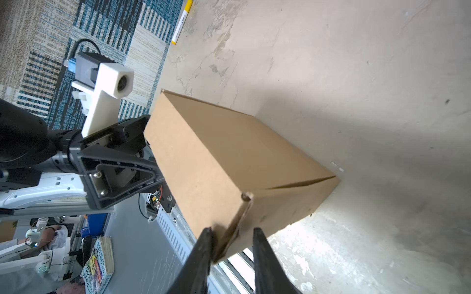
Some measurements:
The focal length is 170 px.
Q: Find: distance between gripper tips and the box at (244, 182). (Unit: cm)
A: about 3.2 centimeters
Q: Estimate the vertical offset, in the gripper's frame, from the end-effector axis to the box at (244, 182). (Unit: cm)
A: up 2.9 centimeters
